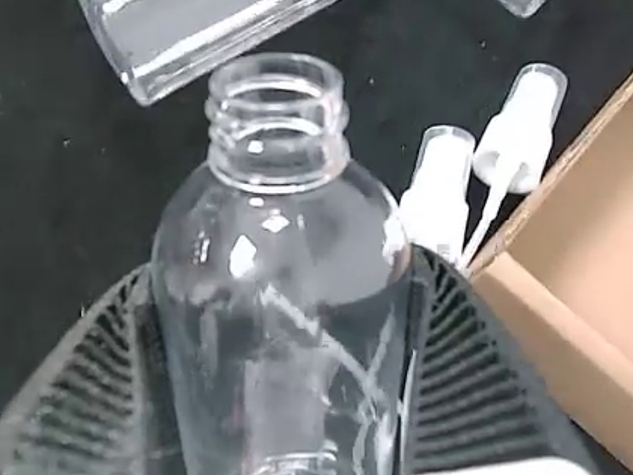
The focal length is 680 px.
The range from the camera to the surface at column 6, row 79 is 23.0 cm.
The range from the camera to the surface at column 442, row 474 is 8.4 cm.
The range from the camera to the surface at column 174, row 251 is 11.1 cm.
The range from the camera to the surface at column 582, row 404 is 19.2 cm.
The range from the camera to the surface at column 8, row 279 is 21.4 cm.
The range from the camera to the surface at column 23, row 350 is 20.9 cm.
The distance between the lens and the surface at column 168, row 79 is 22.3 cm.
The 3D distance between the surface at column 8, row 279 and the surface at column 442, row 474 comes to 17.1 cm.
